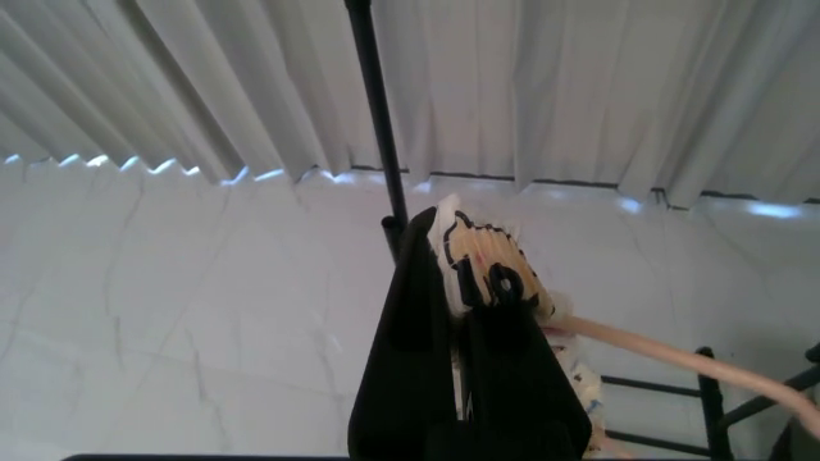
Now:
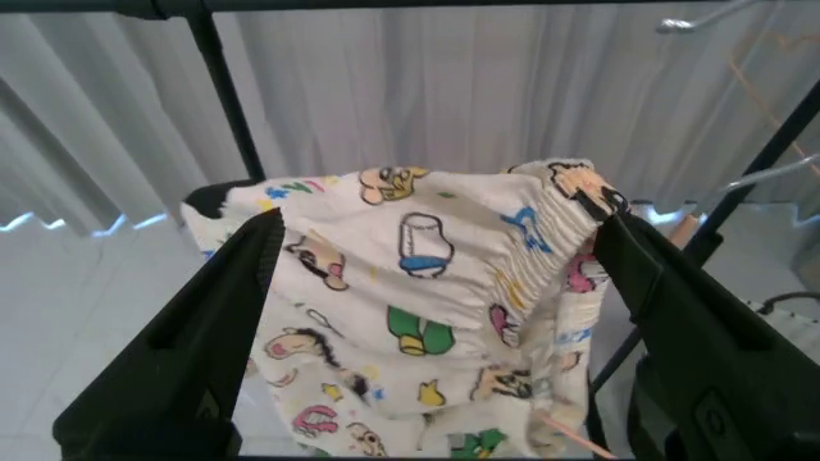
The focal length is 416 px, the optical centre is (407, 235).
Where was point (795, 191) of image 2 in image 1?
out of view
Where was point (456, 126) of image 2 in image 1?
[592, 101]
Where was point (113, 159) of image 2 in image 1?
[242, 114]
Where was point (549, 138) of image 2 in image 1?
[704, 124]
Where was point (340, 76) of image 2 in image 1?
[468, 39]
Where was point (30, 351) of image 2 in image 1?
[167, 281]
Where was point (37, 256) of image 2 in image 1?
[177, 198]
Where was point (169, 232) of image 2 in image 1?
[284, 186]
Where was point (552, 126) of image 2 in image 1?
[715, 108]
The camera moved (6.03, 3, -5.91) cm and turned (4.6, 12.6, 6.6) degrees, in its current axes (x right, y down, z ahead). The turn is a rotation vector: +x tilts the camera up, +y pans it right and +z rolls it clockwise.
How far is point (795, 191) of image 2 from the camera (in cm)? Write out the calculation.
Match in image 1: out of view, so can't triangulate
Estimated depth: about 167.1 cm
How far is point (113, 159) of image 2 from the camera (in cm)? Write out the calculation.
Match in image 1: (242, 114)
Lens distortion: small
With the camera's turn undone = (242, 114) rotated by (-4.6, -12.6, -6.6) degrees = (116, 164)
Parallax in y = 164 - 159 = 5 px, too small to triangulate
Estimated depth: about 152.1 cm
